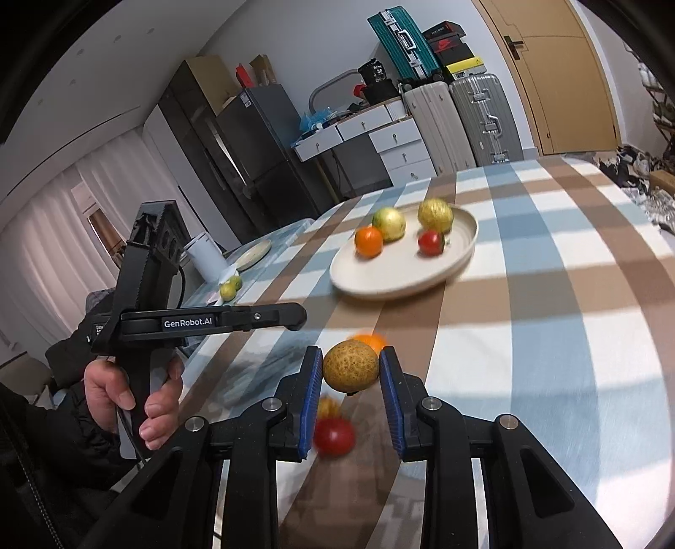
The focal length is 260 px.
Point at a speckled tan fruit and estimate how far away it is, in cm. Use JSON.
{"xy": [350, 366], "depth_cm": 11.2}
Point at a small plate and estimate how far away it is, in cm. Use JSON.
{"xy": [253, 256], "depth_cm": 100.4}
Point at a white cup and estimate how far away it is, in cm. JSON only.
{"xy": [207, 262], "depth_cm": 109.1}
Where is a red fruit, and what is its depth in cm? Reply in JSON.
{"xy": [334, 437], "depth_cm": 15.3}
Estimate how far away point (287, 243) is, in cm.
99.7
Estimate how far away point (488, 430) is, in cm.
6.8
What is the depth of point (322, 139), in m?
1.723
